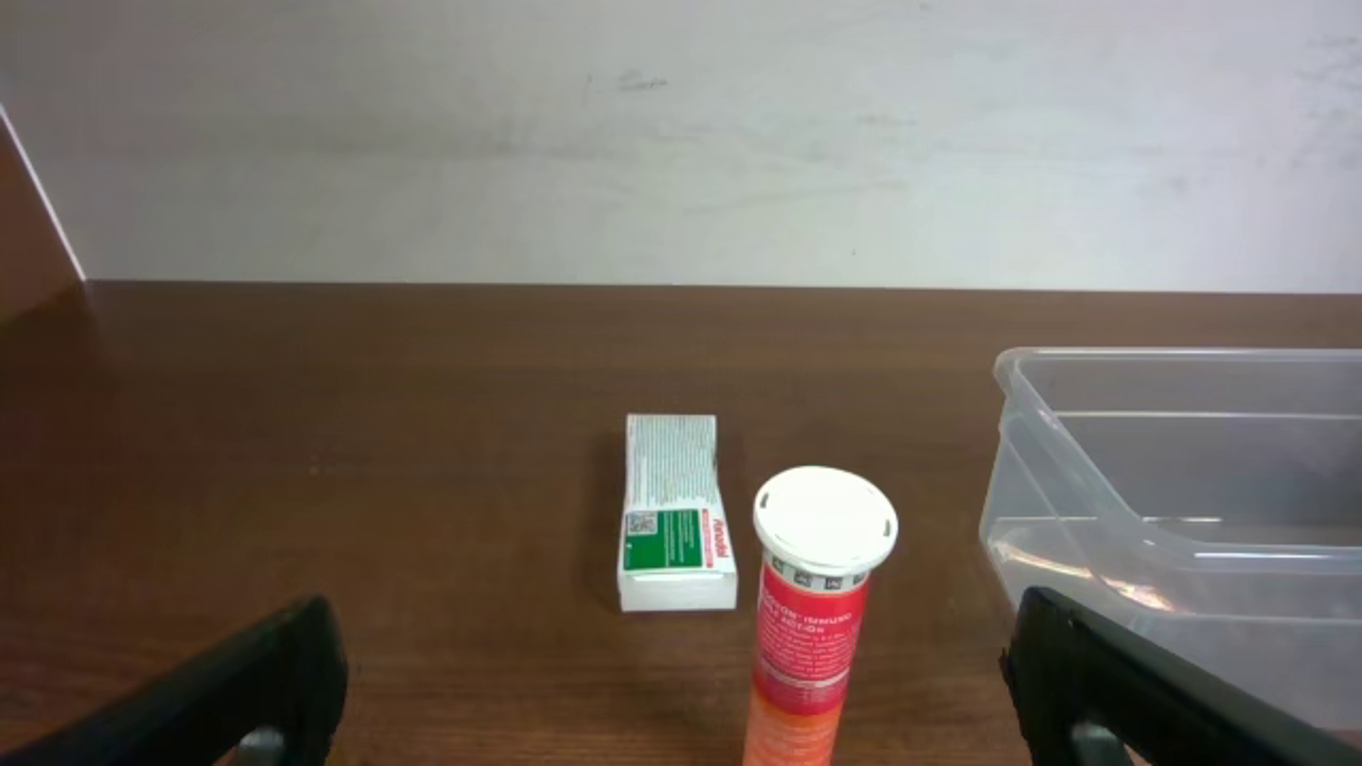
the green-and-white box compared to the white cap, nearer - the white cap
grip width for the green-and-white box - 4.5 centimeters
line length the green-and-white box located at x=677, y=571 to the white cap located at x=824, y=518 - 14.5 centimeters
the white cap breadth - 3.3 centimeters
